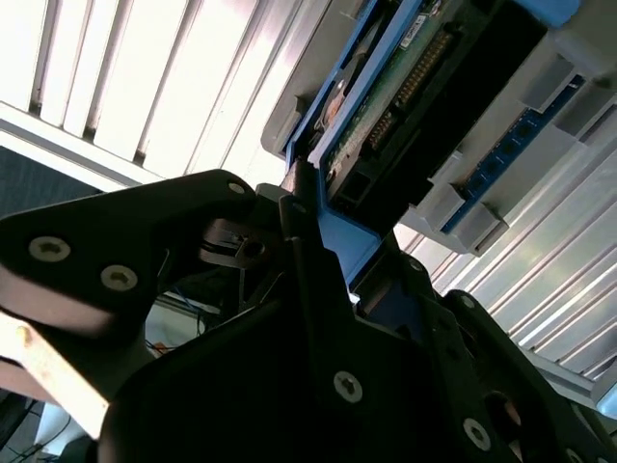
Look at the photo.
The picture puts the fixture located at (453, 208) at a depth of 29 centimeters.
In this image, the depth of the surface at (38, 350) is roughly 6 centimeters.
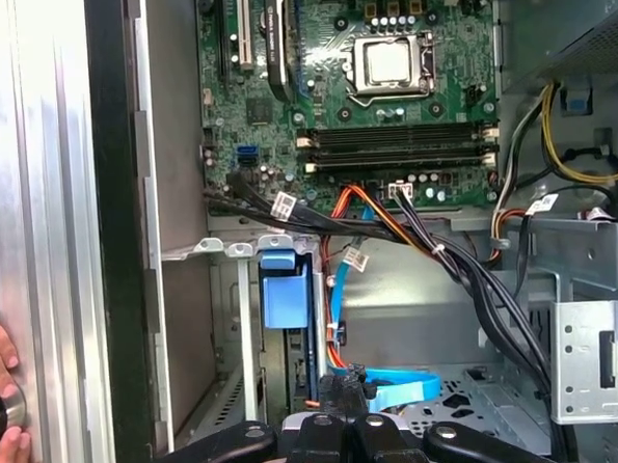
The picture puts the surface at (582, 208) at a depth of 34 centimeters.
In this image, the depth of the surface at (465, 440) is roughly 10 centimeters.
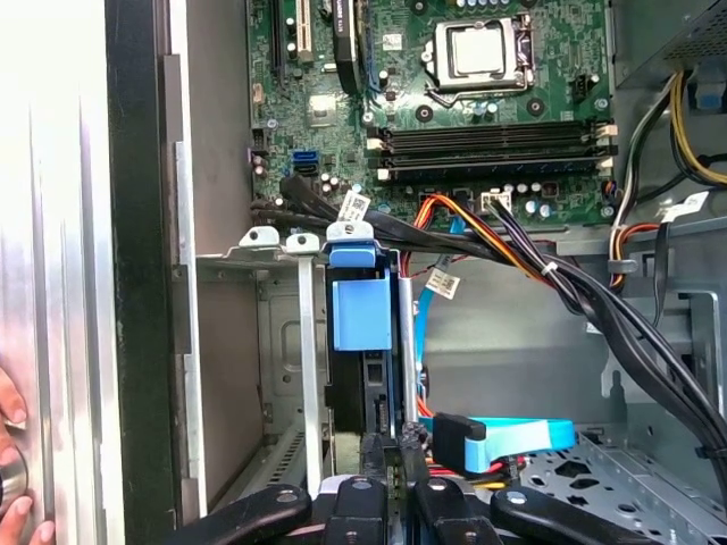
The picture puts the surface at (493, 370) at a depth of 32 centimeters.
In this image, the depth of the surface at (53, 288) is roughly 34 centimeters.
